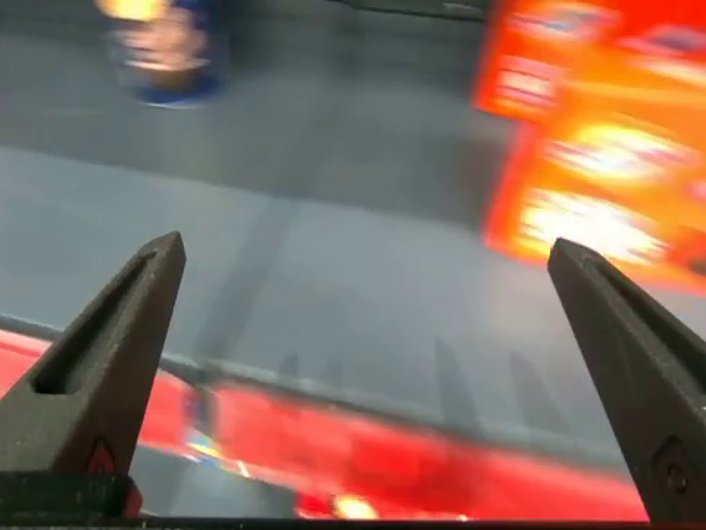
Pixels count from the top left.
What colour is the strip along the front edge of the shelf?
Red

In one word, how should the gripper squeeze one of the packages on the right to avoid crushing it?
Gently

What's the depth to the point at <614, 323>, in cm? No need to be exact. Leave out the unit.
10

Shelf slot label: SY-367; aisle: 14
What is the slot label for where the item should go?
SY-367

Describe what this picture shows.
A blurry view between two dark gripper fingers shows a grey shelf with a red front edge, some bright packages on the right and a rounded item at the top left.

